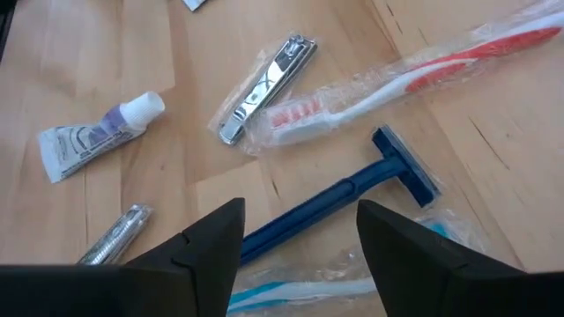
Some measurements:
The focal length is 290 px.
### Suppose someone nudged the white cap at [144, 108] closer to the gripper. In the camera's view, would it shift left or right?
right

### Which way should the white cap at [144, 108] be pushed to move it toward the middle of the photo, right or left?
right

